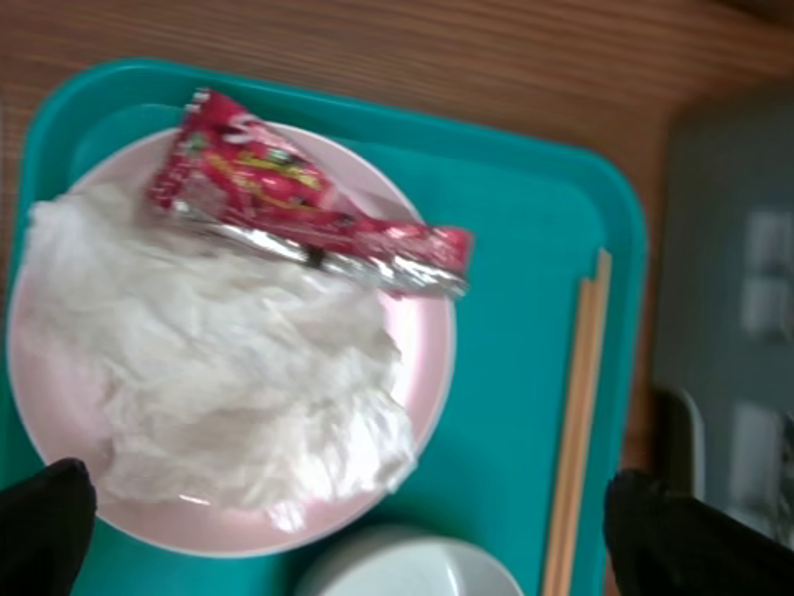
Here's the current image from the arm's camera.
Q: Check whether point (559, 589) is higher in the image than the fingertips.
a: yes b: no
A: b: no
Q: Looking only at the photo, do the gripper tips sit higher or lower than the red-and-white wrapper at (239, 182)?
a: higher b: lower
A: b: lower
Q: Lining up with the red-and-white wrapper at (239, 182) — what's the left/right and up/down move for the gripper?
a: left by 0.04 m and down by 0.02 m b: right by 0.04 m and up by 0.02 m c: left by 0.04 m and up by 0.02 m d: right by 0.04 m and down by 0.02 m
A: c: left by 0.04 m and up by 0.02 m
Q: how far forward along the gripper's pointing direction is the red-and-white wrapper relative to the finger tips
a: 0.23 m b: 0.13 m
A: b: 0.13 m
